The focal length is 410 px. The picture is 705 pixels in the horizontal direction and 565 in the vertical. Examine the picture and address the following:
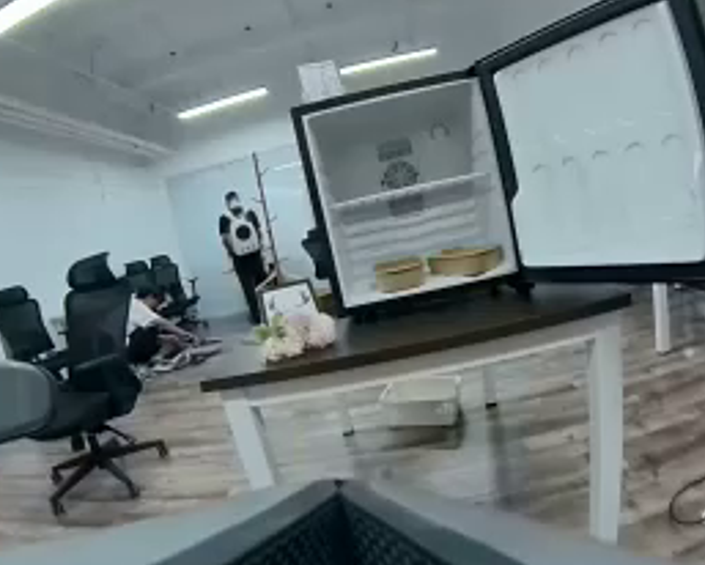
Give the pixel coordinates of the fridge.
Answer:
[410, 196]

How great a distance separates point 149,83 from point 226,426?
4.891 m

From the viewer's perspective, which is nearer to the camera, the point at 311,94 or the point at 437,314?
the point at 437,314

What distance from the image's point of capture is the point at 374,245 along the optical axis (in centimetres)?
108.9

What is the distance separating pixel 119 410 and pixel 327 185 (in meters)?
1.610

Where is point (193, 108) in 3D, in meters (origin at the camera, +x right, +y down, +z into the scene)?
(-2.260, -2.483, 5.420)

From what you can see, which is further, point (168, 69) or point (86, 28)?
point (168, 69)

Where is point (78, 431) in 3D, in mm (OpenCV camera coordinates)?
(-1284, 702, 1668)

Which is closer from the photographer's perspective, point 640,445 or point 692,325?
point 640,445

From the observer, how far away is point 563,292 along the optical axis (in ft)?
2.596

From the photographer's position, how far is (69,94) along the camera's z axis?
13.499 feet

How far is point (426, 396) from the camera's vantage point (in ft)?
6.200

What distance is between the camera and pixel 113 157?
524.3cm

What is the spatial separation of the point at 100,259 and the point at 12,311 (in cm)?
197.4

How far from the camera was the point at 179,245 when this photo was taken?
589.0cm

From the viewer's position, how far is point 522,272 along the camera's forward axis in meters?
0.804

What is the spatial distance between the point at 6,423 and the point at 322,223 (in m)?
0.773

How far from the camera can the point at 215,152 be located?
18.604 feet
